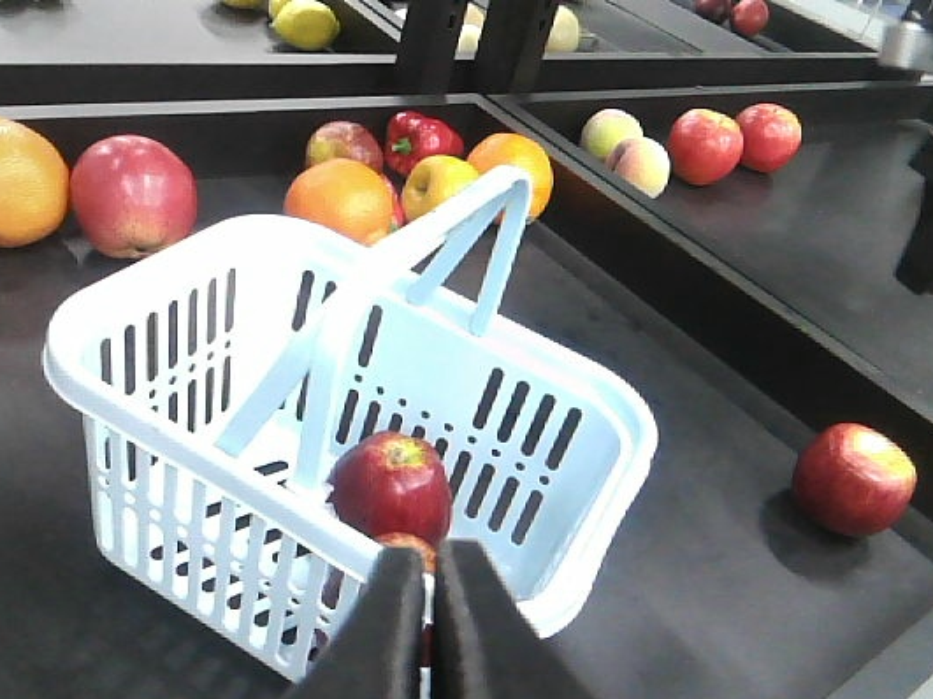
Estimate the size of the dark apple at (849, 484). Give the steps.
True size ~ 7.6 cm
Endpoints: (814, 520), (891, 443)
Size in the image = sqrt((891 - 814)**2 + (520 - 443)**2) = 109 px
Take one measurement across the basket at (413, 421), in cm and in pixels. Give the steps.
True size ~ 27.4 cm
Endpoints: (90, 482), (624, 382)
Size in the image = sqrt((624 - 90)**2 + (482 - 382)**2) = 543 px
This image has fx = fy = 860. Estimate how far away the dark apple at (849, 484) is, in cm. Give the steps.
Depth = focal length * true size / size in the image = 860 * 7.6 / 109 = 60.0 cm
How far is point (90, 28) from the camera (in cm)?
102.9
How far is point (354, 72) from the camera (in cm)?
98.3
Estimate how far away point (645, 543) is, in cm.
58.9
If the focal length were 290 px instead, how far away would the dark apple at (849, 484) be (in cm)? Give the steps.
Depth = focal length * true size / size in the image = 290 * 7.6 / 109 = 20.2 cm
